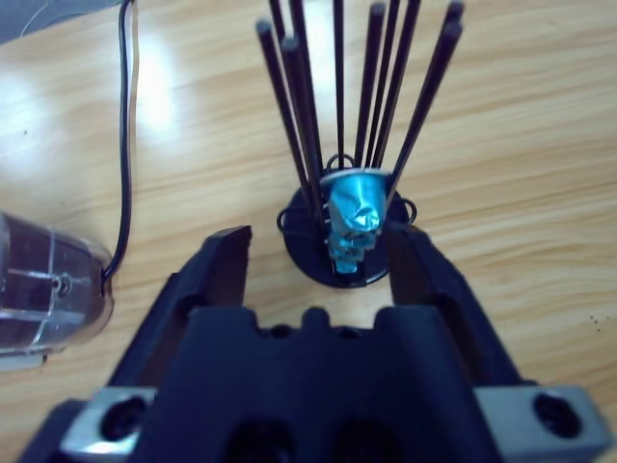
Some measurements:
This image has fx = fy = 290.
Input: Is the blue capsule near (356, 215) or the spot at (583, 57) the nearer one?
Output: the blue capsule near (356, 215)
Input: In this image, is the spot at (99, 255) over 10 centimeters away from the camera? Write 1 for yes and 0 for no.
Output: 1
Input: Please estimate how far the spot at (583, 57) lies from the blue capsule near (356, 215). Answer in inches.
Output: 14.3 inches
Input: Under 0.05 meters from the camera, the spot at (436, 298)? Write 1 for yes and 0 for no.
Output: 0
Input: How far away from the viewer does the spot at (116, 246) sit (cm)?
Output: 26.8 centimeters
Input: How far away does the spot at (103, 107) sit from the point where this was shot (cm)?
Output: 31.4 centimeters
